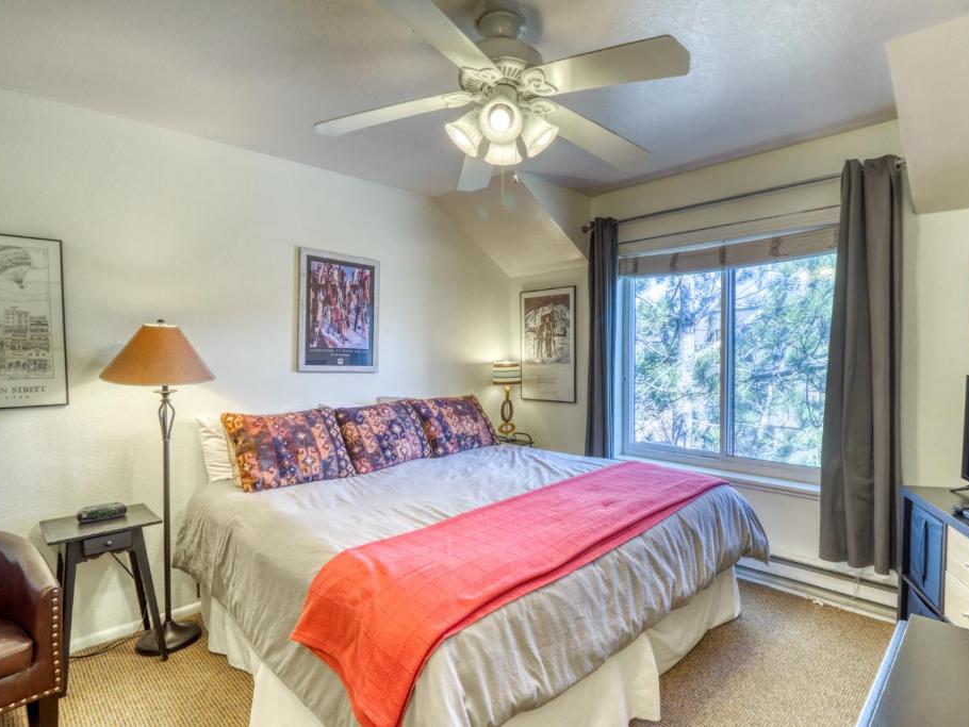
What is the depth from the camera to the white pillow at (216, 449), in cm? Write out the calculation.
Edges: (211, 416), (222, 481)
Real span across the line of sight ≈ 33.2 cm
Span in pixels = √((222 - 211)² + (481 - 416)²) = 66 px
Focal length ≈ 510 px
Distance = focal length · real span / span in pixels = 510 · 33.2 / 66 = 256.5 cm
